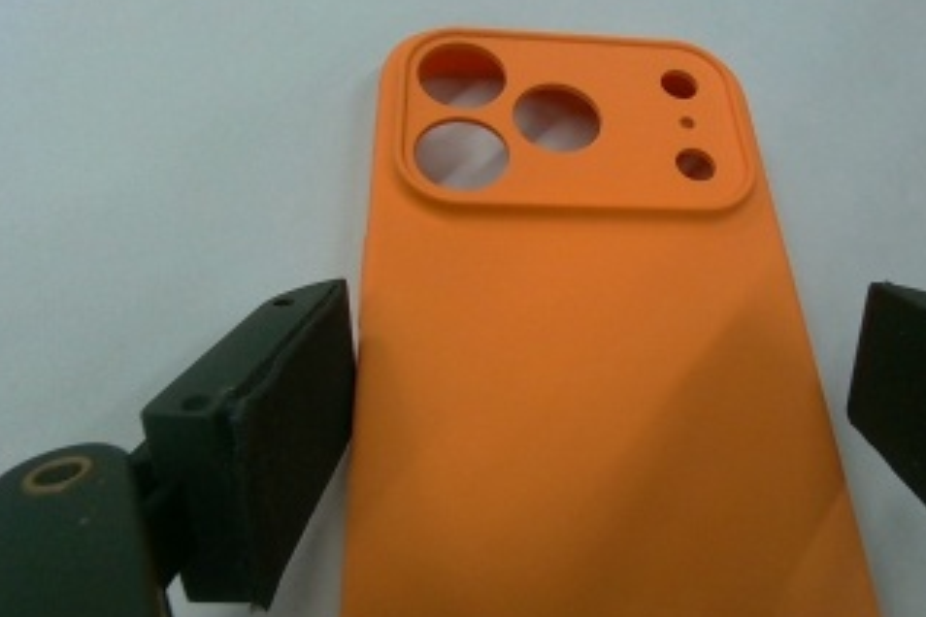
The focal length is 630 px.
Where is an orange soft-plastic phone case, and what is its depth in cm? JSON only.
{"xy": [601, 507], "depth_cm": 8.2}
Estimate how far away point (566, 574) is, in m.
0.078
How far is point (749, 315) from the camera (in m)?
0.095
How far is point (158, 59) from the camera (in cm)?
13.2
